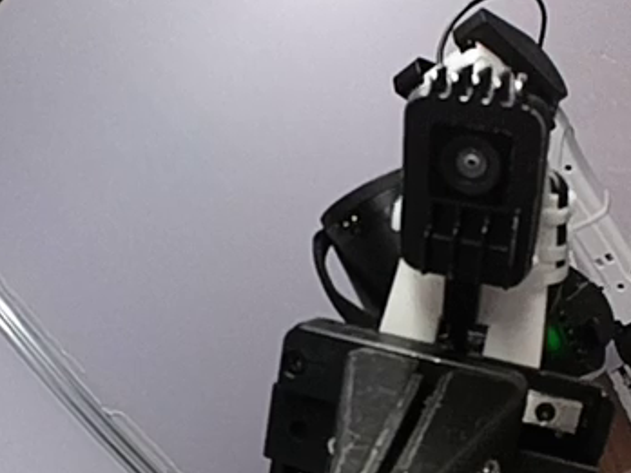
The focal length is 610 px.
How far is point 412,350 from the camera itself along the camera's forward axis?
0.537 feet

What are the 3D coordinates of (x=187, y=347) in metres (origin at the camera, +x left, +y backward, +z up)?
(0.190, -0.881, -0.162)

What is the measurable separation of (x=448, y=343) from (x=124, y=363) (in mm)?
827

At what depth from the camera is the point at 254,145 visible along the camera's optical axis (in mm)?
776

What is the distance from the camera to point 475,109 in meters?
0.135

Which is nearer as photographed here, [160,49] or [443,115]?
[443,115]

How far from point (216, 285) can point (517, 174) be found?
73.3cm

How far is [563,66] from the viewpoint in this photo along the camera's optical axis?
67.5cm

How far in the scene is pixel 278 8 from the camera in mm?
721

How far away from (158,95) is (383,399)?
2.342 ft

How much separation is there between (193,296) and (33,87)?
387 mm

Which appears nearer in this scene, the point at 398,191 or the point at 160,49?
the point at 398,191

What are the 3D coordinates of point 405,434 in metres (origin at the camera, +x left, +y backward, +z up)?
(-0.021, -0.136, -0.046)

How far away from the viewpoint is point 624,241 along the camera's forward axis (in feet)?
1.530

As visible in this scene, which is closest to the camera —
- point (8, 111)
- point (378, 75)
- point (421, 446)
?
point (421, 446)

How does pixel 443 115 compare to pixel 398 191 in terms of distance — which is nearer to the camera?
pixel 443 115

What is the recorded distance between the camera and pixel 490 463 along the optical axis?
0.136 metres

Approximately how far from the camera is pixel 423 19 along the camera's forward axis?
0.693 meters

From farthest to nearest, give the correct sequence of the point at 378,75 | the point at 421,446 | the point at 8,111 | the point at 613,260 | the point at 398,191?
1. the point at 8,111
2. the point at 378,75
3. the point at 613,260
4. the point at 398,191
5. the point at 421,446

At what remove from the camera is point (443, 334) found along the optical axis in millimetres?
180

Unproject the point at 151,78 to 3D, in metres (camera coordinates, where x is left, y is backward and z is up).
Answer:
(0.216, -0.774, 0.212)

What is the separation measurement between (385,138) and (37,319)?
623 mm

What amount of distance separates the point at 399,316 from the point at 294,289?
2.104 ft
